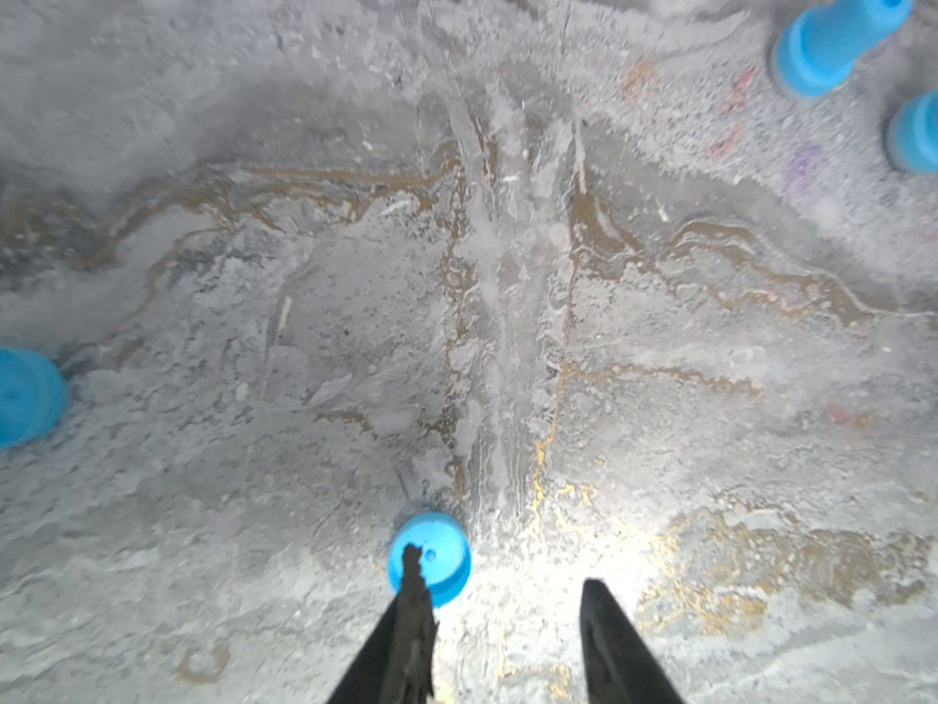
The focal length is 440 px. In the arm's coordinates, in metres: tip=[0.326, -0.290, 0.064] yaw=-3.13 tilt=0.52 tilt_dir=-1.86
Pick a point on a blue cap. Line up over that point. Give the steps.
Blue cap: at (3, 387)
Going straight down, the gripper lands at: (480, 524)
Error right in the image ≈ -0.133 m
Error up in the image ≈ 0.043 m
Image right, in the arm's axes = (cos(yaw), sin(yaw)) = (cos(-3.13), sin(-3.13)) = (-1.000, -0.012)
Image up, in the arm's axes = (-sin(yaw), cos(yaw)) = (0.012, -1.000)
Move = error right * image right + error up * image up = -0.133 * (-1.000, -0.012) + 0.043 * (0.012, -1.000) = (0.134, -0.041) m
New position = tip + move = (0.326, -0.290) + (0.134, -0.041) = (0.460, -0.331) m
Distance to move = sqrt(0.134^2 + (-0.041)^2) = 0.140 m
Lined up already (within 0.02 m)? 0.140 >= 0.02, so no
